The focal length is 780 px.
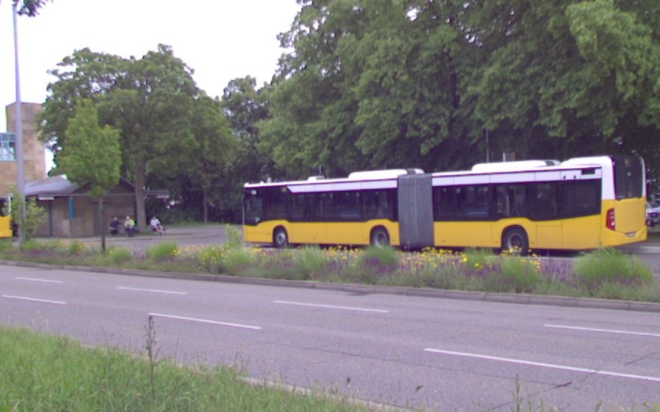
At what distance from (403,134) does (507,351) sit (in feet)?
84.5

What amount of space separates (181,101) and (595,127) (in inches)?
1138

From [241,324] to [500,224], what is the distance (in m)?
15.9

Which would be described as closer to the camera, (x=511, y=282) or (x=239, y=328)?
(x=239, y=328)

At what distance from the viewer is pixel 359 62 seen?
3584 cm

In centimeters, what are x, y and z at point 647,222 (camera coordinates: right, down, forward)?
(1015, 52, 2503)

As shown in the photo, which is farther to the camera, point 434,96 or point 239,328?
point 434,96

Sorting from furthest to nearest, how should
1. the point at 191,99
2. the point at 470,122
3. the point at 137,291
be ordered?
the point at 191,99
the point at 470,122
the point at 137,291

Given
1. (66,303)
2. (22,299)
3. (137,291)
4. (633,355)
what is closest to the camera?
(633,355)

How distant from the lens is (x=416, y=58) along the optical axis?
110 ft

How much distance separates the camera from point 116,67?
53.1 metres

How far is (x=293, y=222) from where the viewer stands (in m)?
33.8

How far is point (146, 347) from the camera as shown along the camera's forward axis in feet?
31.8

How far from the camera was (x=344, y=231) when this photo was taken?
103 feet

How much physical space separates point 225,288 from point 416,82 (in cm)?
1541

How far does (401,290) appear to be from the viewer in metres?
17.3

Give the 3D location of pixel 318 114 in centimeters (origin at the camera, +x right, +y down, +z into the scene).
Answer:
(-57, -442, 3880)

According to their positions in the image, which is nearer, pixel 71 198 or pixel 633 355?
pixel 633 355

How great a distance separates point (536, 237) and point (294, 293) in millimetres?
10255

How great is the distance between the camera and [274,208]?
3506 cm

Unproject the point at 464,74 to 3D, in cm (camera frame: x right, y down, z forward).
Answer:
(542, -517, 3159)

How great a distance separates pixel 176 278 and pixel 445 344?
15.0 m

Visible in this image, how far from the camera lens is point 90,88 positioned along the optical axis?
51173 millimetres
